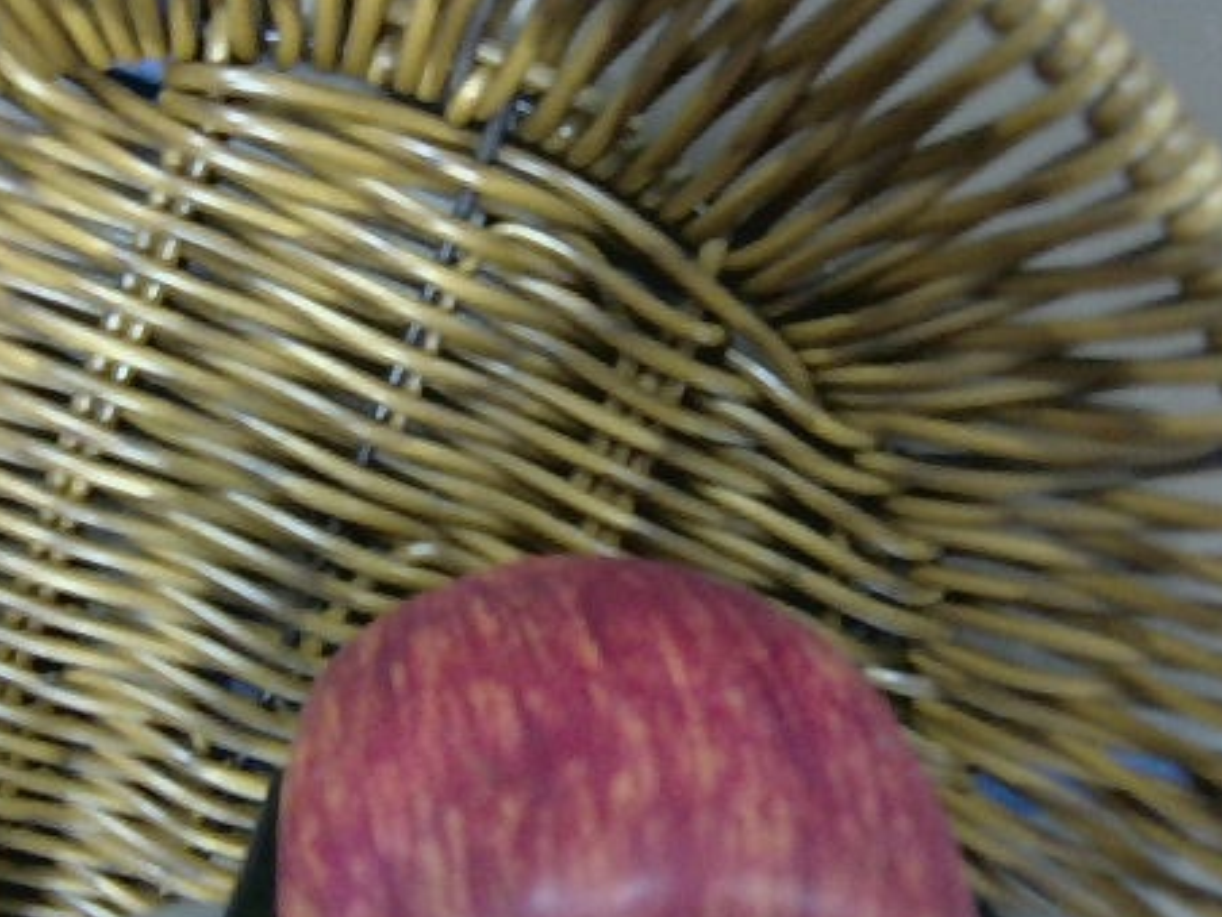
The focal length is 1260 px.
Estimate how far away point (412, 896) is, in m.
0.109
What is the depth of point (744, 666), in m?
0.123
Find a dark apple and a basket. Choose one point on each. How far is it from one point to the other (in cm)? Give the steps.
Dark apple: pixel (615, 829), depth ~ 10.9 cm
Basket: pixel (168, 225), depth ~ 16.0 cm
Offset across the image ~ 7.8 cm
Depth offset = 16.0 - 10.9 = 5.1 cm
Distance = sqrt(offset across the image**2 + depth offset**2) = sqrt(7.8**2 + 5.1**2) = 9.3 cm
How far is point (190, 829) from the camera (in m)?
0.190
